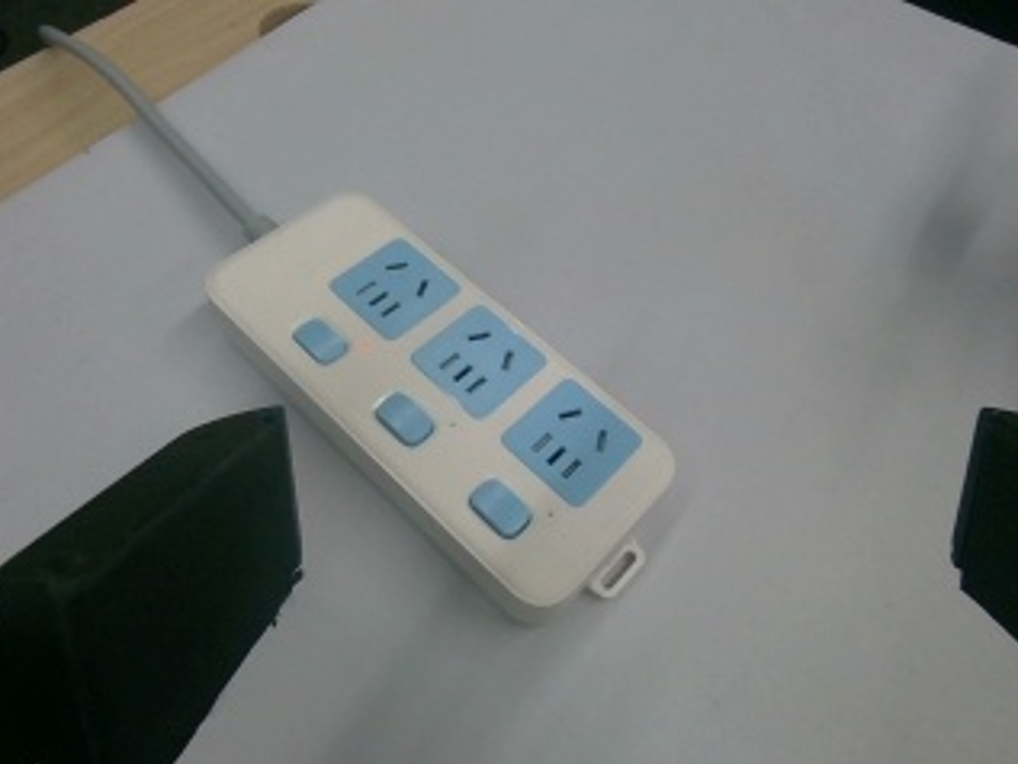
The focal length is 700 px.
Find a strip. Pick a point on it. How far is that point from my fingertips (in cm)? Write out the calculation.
Where the fingertips would meet: at (625, 425), depth ≈ 11.2 cm
Strip: at (444, 399), depth ≈ 22.5 cm
Forward = object depth − fingertip depth = 22.5 − 11.2 = 11.3 cm
Right of the fingertips ≈ -4.7 cm
Down from the fingertips ≈ -0.2 cm
Distance = √(forward² + right² + down²) = √(11.3² + (-4.7)² + (-0.2)²) = 12.2 cm
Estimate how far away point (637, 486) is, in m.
0.218
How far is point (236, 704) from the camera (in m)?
0.199
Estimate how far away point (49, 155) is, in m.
0.322
